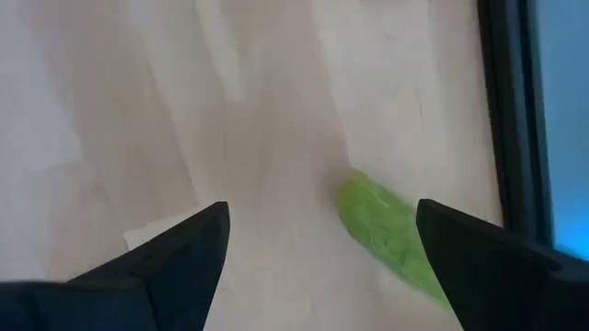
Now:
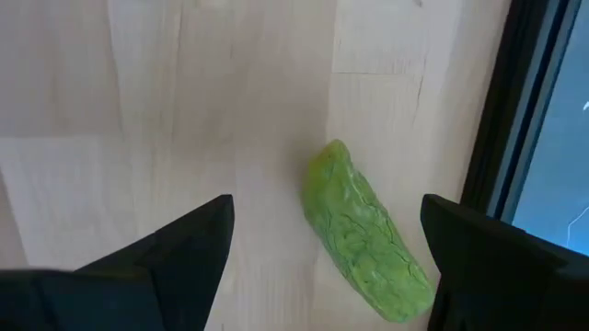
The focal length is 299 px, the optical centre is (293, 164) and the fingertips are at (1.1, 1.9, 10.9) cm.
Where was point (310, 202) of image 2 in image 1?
[350, 222]
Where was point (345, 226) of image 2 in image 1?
[383, 235]
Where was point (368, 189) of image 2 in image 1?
[396, 201]
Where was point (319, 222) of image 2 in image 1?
[362, 237]
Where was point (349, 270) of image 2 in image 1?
[400, 270]
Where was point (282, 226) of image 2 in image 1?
[335, 245]
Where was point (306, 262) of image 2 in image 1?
[366, 270]
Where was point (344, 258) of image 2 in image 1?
[392, 261]
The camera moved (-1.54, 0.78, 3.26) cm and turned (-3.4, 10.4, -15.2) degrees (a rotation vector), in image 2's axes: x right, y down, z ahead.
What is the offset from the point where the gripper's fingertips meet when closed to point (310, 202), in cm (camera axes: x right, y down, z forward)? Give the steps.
Match in image 1: (350, 222)
Lens distortion: small
Without the rotation = (350, 222) rotated by (3.4, -10.4, 15.2) degrees = (281, 209)
Disparity in x = 281 - 310 = -29 px
Pixels from centre = 281 - 293 = -12 px
Depth = (focal length * move right - pixels from centre * move ahead) / disparity = (299 * (-1.54) - (-12) * 3.26) / (-29) = (-460.46 - (-39.12)) / (-29) = -421.34 / (-29) = 14.5 cm
Right of the camera = (x - centre x) * depth / focal length = (310 - 293) * 14.5 / 299 = 0.8 cm
Down from the camera = (y - centre y) * depth / focal length = (202 - 164) * 14.5 / 299 = 1.8 cm
Offset = (right, down, depth) - fingertips = (0.8, 1.8, 14.5) - (1.1, 1.9, 10.9) = (-0.3, -0.1, 3.6) cm
Between the fingers? no
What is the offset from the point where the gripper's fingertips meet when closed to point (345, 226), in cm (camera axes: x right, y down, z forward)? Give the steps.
Match in image 1: (383, 235)
Lens distortion: small
Without the rotation = (383, 235) rotated by (3.4, -10.4, 15.2) degrees = (308, 228)
Disparity in x = 308 - 345 = -37 px
Pixels from centre = 308 - 293 = 15 px
Depth = (focal length * move right - pixels from centre * move ahead) / disparity = (299 * (-1.54) - 15 * 3.26) / (-37) = (-460.46 - 48.9) / (-37) = -509.36 / (-37) = 13.8 cm
Right of the camera = (x - centre x) * depth / focal length = (345 - 293) * 13.8 / 299 = 2.4 cm
Down from the camera = (y - centre y) * depth / focal length = (226 - 164) * 13.8 / 299 = 2.9 cm
Offset = (right, down, depth) - fingertips = (2.4, 2.9, 13.8) - (1.1, 1.9, 10.9) = (1.3, 1.0, 2.9) cm
Between the fingers? no
